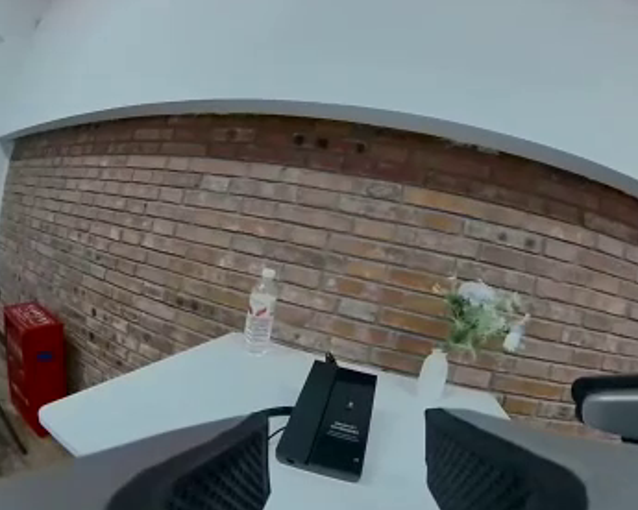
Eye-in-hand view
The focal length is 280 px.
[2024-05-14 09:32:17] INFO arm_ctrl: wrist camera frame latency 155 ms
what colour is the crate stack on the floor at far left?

The crate stack is red.

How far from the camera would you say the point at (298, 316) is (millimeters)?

821

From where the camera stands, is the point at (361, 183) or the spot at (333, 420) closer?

spot at (333, 420)

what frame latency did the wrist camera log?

The log shows a wrist camera frame latency of 155 ms.

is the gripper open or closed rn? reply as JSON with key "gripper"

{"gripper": "open"}

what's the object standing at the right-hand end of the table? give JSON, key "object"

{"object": "white vase with flowers"}

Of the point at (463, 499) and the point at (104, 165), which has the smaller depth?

point at (463, 499)

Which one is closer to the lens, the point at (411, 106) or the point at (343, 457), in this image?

point at (343, 457)

